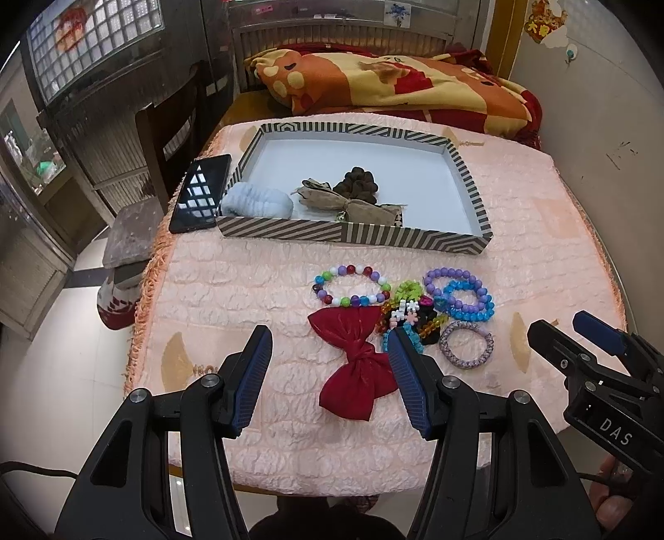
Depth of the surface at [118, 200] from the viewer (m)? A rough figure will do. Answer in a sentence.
The depth of the surface at [118, 200] is 0.85 metres.
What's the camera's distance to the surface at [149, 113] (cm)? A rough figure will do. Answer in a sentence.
The surface at [149, 113] is at a depth of 29 centimetres.
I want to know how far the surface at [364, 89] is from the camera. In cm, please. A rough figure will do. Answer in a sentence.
The z-distance from the camera to the surface at [364, 89] is 38 centimetres.
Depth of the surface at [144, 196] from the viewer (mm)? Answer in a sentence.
The estimated depth of the surface at [144, 196] from the camera is 886 millimetres.
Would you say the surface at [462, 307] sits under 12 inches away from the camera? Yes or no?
Yes.
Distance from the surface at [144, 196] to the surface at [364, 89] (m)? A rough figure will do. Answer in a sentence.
The actual distance between the surface at [364, 89] and the surface at [144, 196] is close to 1.02 metres.
